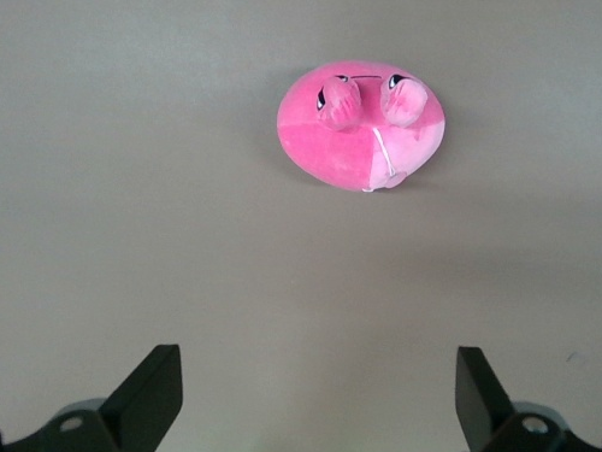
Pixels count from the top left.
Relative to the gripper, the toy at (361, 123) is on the right.
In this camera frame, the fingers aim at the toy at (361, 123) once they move up.
